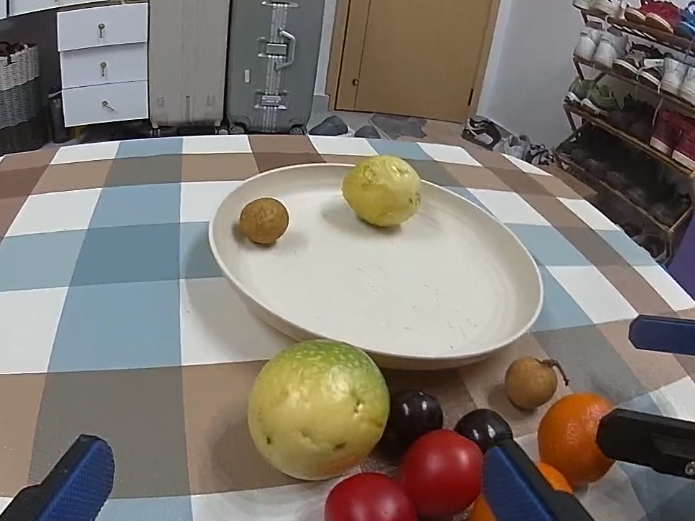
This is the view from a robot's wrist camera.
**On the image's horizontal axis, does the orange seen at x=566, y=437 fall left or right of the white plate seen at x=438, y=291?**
Right.

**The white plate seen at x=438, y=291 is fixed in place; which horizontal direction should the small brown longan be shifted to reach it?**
Right.

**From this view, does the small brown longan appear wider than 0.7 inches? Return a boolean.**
True

